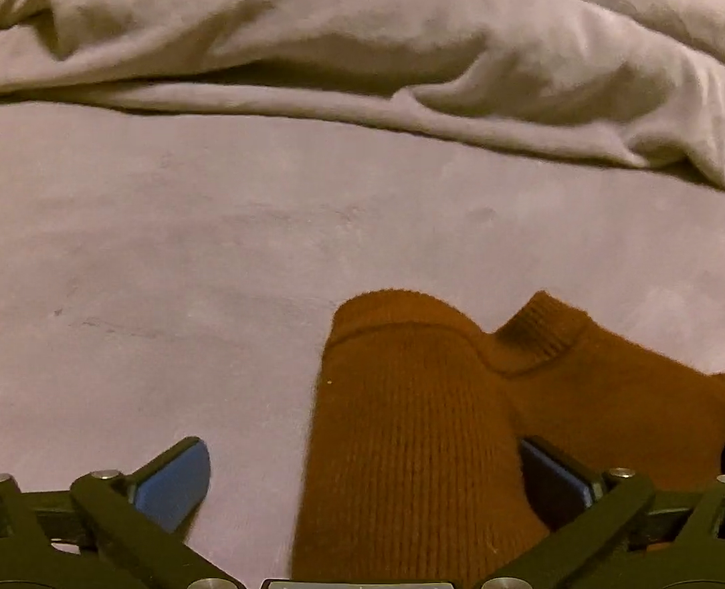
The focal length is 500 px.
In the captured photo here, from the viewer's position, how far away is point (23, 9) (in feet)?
1.08

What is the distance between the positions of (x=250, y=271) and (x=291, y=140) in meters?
0.12

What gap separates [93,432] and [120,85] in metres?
0.29

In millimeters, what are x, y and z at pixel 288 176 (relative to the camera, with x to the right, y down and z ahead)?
(-40, -64, 263)

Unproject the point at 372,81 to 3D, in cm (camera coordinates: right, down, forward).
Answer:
(0.7, -14.8, 32.3)

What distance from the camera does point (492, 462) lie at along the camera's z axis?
109 millimetres

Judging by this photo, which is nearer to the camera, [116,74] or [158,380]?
[158,380]

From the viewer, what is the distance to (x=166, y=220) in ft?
0.74

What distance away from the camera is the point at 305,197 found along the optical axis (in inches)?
9.77

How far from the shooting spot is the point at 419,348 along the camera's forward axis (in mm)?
142

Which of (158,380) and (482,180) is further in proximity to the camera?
(482,180)

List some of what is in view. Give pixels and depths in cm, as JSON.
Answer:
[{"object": "purple bed cover", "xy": [56, 283], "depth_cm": 19.2}, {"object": "rust-orange knit sweater", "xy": [424, 418], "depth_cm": 12.0}]

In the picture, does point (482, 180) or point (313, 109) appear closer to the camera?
point (482, 180)

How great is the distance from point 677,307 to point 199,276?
232mm

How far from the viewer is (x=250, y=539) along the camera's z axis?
127mm

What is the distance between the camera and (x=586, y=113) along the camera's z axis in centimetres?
32.7

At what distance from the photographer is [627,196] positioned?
29.9 cm

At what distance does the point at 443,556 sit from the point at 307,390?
9.2 centimetres
